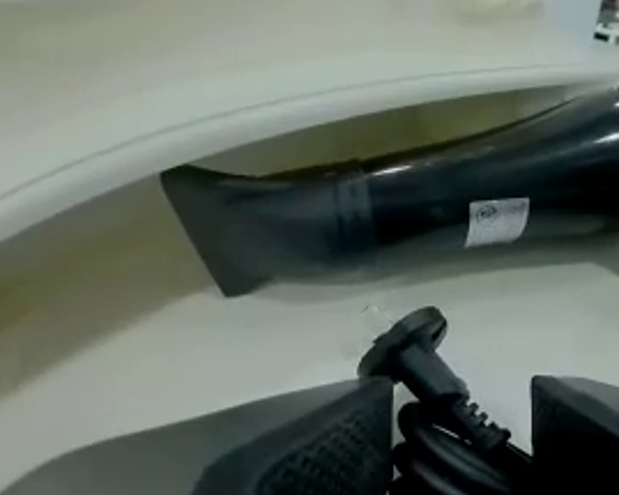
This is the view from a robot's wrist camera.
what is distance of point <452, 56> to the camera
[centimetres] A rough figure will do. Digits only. 15
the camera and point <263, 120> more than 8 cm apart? yes
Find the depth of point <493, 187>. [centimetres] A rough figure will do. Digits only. 12
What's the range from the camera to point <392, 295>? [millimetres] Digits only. 166
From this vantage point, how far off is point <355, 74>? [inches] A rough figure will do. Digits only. 5
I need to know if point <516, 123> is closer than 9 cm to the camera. no
